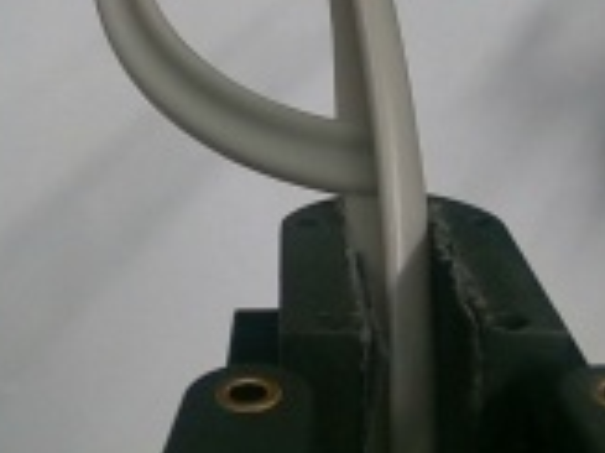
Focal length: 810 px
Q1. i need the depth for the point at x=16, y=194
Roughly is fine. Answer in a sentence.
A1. From the look of it, the point at x=16, y=194 is 353 millimeters from the camera.

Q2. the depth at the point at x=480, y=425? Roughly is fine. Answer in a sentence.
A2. The distance between the lens and the point at x=480, y=425 is 77 millimeters.

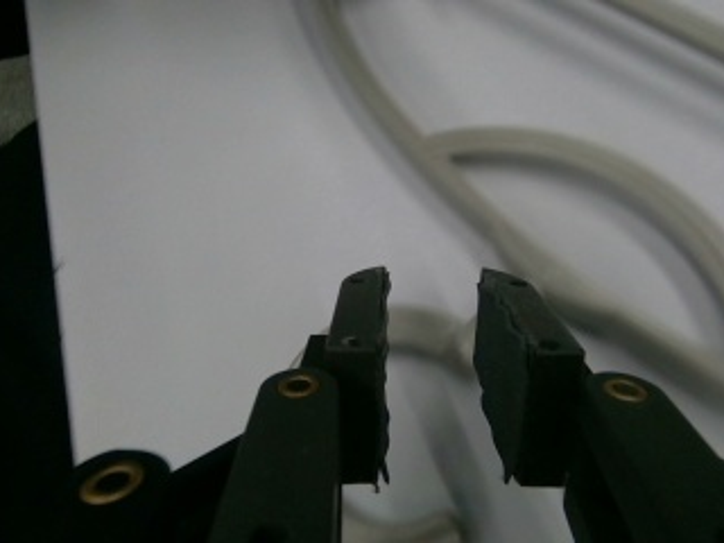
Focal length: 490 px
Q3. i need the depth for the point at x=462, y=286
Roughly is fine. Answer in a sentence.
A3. From the look of it, the point at x=462, y=286 is 145 millimeters from the camera.

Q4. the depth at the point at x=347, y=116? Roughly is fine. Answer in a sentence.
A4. The distance between the lens and the point at x=347, y=116 is 183 millimeters.

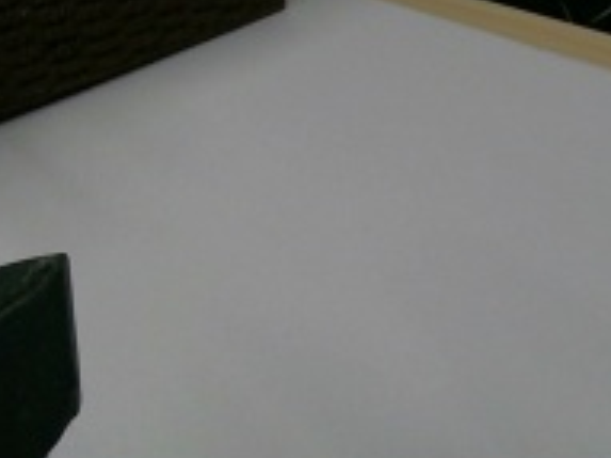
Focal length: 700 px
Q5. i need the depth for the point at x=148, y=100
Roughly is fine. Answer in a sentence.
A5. From the look of it, the point at x=148, y=100 is 459 millimeters from the camera.

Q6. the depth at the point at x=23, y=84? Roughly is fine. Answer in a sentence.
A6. The distance between the lens and the point at x=23, y=84 is 442 millimeters.

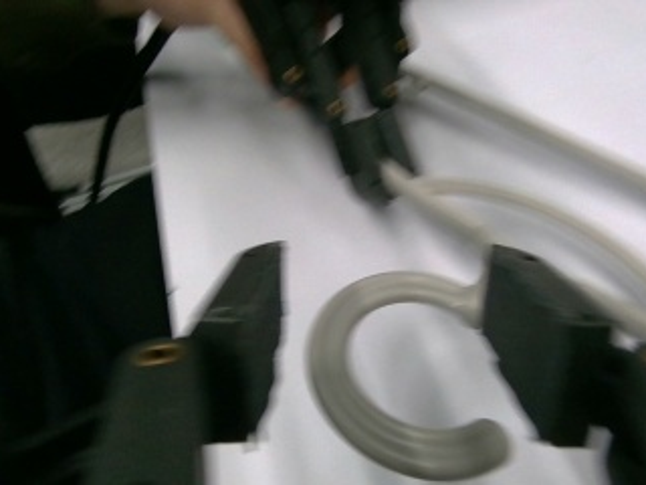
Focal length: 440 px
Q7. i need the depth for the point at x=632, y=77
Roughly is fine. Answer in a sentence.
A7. From the look of it, the point at x=632, y=77 is 260 millimeters from the camera.

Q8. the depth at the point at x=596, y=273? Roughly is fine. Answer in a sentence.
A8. The distance between the lens and the point at x=596, y=273 is 189 millimeters.

